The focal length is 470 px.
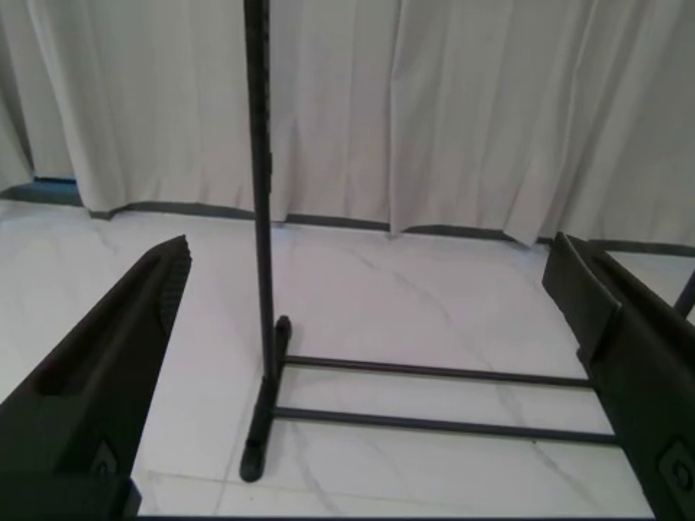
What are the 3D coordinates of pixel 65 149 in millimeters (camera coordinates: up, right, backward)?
(354, -899, -1463)

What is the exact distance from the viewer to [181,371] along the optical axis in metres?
1.00

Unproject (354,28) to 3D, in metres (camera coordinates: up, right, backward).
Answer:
(0.633, 0.017, -1.282)

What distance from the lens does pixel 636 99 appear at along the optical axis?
1233mm

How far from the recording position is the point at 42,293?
3.859ft

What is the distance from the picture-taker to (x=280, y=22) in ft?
4.18

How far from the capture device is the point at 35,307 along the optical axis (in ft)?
3.72

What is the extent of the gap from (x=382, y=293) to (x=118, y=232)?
0.85m

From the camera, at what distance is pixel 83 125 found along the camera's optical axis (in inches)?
52.79

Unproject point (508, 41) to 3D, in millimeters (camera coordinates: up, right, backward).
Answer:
(597, 439, -1292)

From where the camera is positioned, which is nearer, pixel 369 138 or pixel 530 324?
pixel 530 324

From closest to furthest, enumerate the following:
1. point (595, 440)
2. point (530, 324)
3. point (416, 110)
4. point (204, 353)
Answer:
point (595, 440) < point (204, 353) < point (530, 324) < point (416, 110)

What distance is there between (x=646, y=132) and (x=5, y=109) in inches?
74.60

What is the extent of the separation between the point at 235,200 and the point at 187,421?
82.1 cm

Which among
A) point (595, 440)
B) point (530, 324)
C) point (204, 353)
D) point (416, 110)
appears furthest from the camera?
point (416, 110)

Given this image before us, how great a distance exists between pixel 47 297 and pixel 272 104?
31.91 inches

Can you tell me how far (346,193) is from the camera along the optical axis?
152.9 centimetres

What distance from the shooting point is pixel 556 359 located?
1118mm

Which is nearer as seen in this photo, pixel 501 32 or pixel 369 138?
pixel 501 32

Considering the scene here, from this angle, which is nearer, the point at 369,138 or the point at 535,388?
the point at 535,388

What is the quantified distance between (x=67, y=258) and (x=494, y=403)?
3.909 feet

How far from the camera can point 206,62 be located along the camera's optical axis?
1332 millimetres

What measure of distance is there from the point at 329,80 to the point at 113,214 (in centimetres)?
82.5
